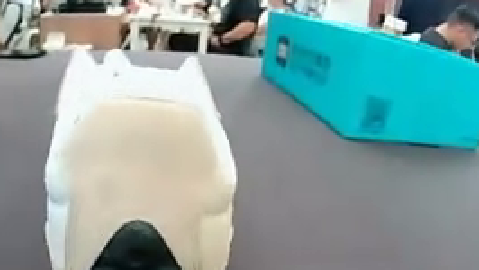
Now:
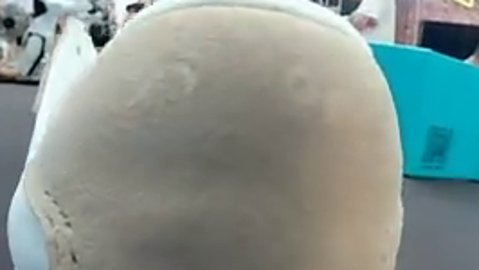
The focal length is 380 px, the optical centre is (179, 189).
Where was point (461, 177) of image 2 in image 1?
[401, 140]
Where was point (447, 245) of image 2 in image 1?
[366, 195]
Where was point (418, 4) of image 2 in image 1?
out of view
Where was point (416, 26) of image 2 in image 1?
out of view
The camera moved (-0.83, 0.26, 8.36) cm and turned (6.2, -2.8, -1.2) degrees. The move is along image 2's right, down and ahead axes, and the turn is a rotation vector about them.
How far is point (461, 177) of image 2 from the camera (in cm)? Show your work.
In image 1: (401, 140)
Lens distortion: too large to triangulate
Depth ≈ 36.6 cm
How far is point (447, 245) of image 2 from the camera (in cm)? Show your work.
In image 1: (366, 195)
Lens distortion: too large to triangulate
Depth ≈ 22.7 cm
